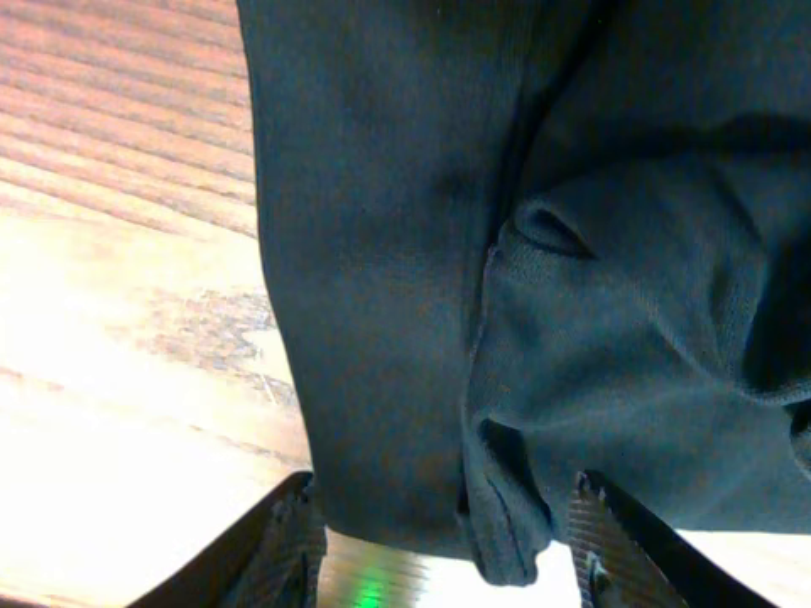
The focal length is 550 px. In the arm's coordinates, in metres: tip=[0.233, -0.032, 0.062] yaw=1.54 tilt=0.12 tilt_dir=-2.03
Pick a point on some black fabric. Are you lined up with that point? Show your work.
Black fabric: at (620, 208)
Where the gripper would land: (466, 341)
Offset right in the picture: about 0.035 m
Offset up in the picture: about 0.040 m
Picture right, in the arm's axes = (cos(yaw), sin(yaw)) = (cos(1.54), sin(1.54)) = (0.031, 1.000)
Picture up, in the arm's axes = (-sin(yaw), cos(yaw)) = (-1.000, 0.031)
Move = offset right * picture right + offset up * picture up = 0.035 * (0.031, 1.000) + 0.040 * (-1.000, 0.031) = (-0.039, 0.036) m
Goal = tip + move = (0.233, -0.032) + (-0.039, 0.036) = (0.194, 0.004) m
Length of the move = sqrt((-0.039)^2 + 0.036^2) = 0.053 m
Lined up (within 0.02 m)? 0.053 >= 0.02, so no
